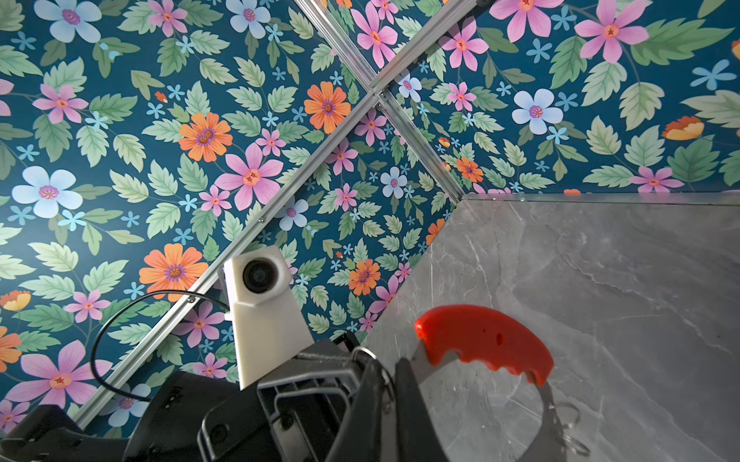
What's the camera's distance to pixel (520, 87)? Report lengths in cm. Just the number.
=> 45.9
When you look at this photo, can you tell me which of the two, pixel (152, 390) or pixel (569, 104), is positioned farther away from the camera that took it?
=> pixel (152, 390)
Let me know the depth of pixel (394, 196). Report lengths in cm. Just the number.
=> 78.6
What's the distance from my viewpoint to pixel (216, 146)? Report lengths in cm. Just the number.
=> 58.4
